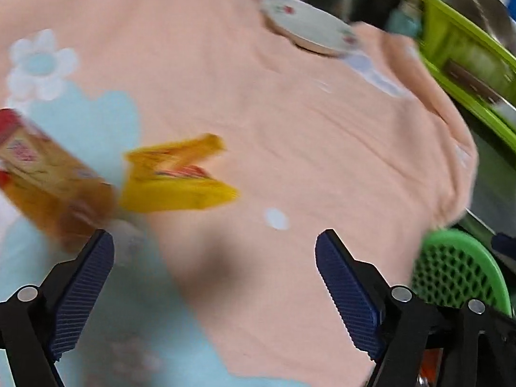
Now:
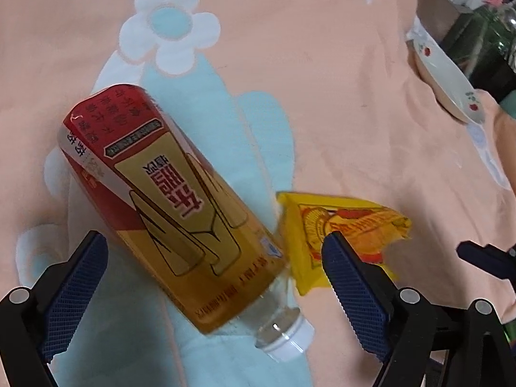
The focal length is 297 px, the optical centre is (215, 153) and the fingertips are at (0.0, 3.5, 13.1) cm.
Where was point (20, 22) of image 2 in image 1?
out of view
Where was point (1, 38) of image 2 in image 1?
out of view
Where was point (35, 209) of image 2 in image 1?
out of view
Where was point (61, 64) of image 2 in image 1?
out of view
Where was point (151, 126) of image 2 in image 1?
[13, 126]
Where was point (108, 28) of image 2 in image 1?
out of view
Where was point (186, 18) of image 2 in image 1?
[51, 57]
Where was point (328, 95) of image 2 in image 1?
[171, 75]
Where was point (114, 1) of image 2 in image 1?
out of view
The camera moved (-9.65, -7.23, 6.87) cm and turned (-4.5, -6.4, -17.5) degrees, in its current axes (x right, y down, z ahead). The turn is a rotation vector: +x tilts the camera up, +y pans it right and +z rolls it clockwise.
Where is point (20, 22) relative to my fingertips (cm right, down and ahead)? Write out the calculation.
In image 1: out of view, so can't triangulate
Estimated depth ≈ 17.3 cm
Right of the camera ≈ -14.8 cm
Down from the camera ≈ -10.0 cm
From the fingertips = (right, down, depth) - fingertips = (-14.8, -10.0, 17.3) - (0.0, 3.5, 13.1) = (-14.8, -13.5, 4.2) cm
Between the fingers? no
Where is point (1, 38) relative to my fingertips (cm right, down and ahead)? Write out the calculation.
In image 1: out of view, so can't triangulate
Estimated depth ≈ 17.0 cm
Right of the camera ≈ -16.4 cm
Down from the camera ≈ -8.8 cm
From the fingertips = (right, down, depth) - fingertips = (-16.4, -8.8, 17.0) - (0.0, 3.5, 13.1) = (-16.4, -12.3, 3.9) cm
Between the fingers? no
